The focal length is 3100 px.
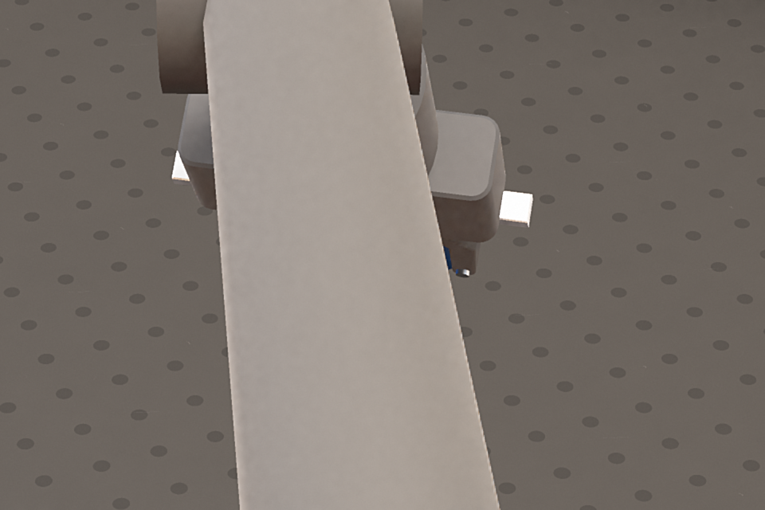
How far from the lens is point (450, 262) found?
3.328ft

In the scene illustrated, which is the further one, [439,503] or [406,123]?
[406,123]

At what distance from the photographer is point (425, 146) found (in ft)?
3.005

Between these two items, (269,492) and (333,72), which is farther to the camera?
(333,72)

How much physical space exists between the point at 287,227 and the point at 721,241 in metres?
2.192

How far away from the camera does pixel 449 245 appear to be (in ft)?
3.249

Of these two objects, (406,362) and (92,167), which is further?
(92,167)

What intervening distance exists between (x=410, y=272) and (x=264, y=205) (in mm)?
46

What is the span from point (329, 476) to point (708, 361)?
2.143 m

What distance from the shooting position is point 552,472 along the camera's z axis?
8.390ft

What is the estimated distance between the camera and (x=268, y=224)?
0.648 meters

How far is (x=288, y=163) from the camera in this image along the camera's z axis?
2.192ft

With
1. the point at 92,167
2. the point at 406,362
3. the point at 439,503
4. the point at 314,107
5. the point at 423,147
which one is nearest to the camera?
the point at 439,503

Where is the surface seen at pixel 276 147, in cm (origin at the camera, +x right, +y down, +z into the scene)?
(-2.3, -2.3, 67.8)

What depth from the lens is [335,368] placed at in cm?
58.4

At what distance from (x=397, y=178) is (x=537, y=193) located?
7.232ft

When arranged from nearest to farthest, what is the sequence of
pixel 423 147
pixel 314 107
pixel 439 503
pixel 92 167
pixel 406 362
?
1. pixel 439 503
2. pixel 406 362
3. pixel 314 107
4. pixel 423 147
5. pixel 92 167

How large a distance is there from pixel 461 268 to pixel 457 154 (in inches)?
3.12

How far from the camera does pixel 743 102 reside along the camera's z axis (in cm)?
298.7

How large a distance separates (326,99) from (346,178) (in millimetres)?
42

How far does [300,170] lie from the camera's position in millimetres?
662

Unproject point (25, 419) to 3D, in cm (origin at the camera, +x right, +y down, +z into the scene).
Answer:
(-30.0, 13.8, 260.3)

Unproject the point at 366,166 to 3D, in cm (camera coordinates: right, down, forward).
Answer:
(-0.4, -1.9, 66.5)
